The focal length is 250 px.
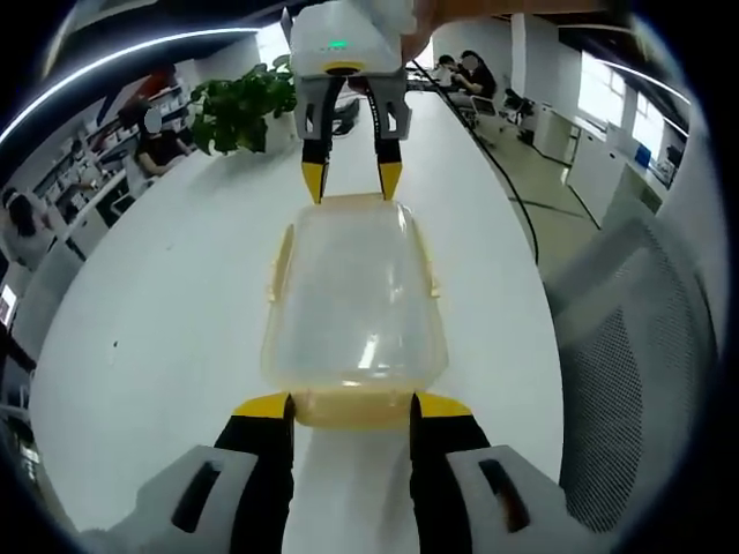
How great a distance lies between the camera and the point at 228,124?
42.1 centimetres

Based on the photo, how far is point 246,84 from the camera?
14.88 inches

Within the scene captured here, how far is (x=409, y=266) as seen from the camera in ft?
0.647

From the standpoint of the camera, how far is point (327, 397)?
0.109 m

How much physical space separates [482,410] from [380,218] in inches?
7.73

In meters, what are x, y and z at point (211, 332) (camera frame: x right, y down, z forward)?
(-0.175, 0.061, 0.241)

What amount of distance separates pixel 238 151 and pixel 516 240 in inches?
31.57

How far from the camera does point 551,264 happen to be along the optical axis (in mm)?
1267

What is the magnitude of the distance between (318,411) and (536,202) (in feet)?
7.777

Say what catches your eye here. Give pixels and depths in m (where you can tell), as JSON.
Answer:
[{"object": "potted plant", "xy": [243, 110], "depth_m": 0.399}, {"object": "mesh chair", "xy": [647, 369]}, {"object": "yellow latch", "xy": [352, 410], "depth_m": 0.109}]

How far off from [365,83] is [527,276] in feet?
0.916

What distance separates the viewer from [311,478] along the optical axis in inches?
5.77

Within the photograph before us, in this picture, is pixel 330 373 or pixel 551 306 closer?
pixel 330 373

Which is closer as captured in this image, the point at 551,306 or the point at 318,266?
the point at 318,266

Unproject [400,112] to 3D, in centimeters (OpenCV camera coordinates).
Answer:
(3.1, -13.8, 16.6)

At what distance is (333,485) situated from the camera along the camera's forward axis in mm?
142

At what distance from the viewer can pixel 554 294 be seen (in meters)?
0.235

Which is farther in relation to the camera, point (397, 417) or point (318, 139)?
point (318, 139)
